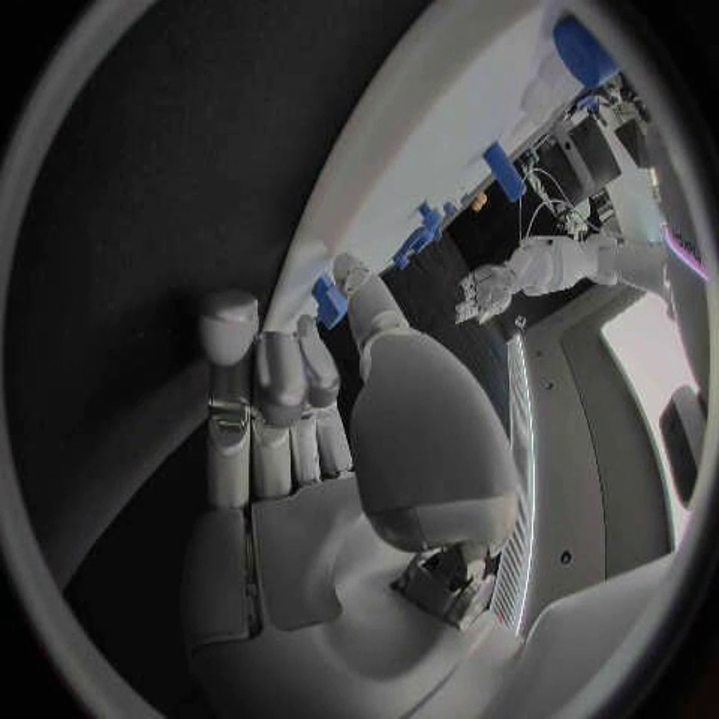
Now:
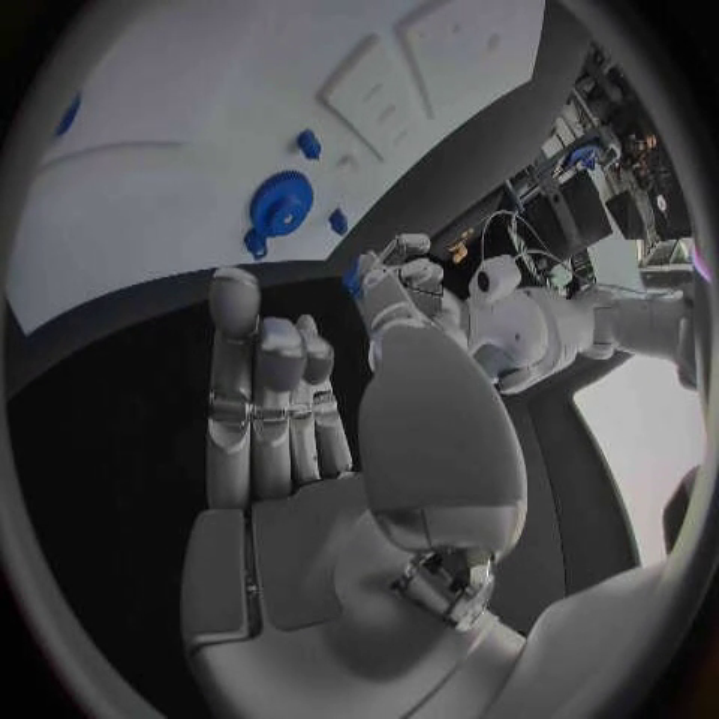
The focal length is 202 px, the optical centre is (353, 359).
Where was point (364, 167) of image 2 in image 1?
[450, 200]
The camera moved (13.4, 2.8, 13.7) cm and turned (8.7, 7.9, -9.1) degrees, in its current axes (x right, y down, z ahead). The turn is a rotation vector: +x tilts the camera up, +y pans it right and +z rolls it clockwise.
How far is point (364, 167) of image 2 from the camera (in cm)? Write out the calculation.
Match in image 1: (450, 200)
Lens distortion: too large to triangulate
Estimated depth ~ 18.1 cm
